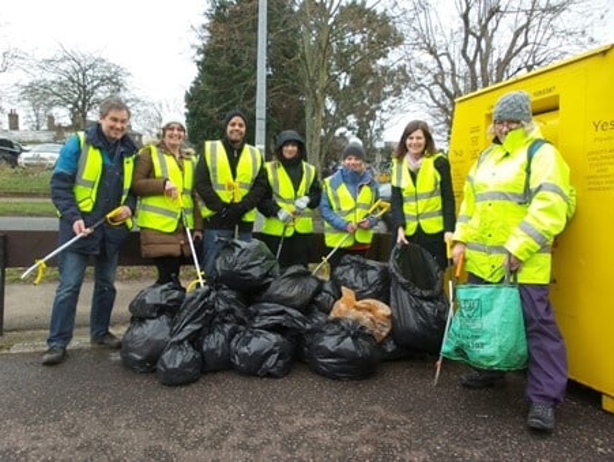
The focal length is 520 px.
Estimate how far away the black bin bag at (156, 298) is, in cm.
348.8
